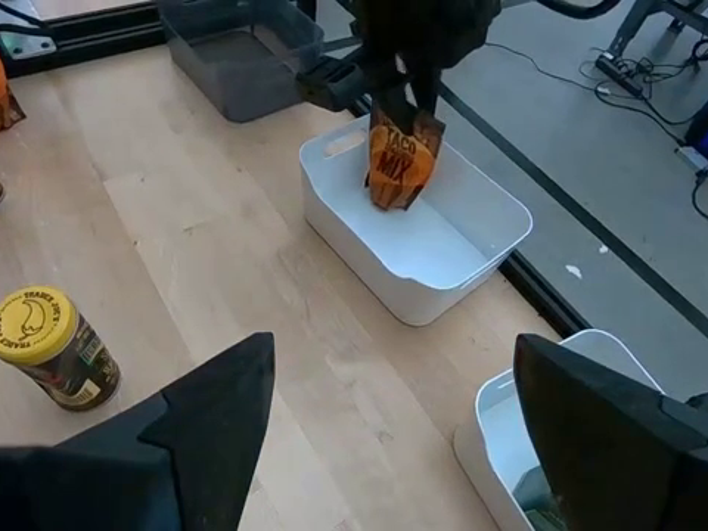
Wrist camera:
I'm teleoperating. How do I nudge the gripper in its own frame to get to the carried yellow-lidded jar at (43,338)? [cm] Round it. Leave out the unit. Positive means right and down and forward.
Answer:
(-19, 8, 15)
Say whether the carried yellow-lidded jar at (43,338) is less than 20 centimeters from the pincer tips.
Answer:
No
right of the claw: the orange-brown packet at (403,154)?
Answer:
Yes
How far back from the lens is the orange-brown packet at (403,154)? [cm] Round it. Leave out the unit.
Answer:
44
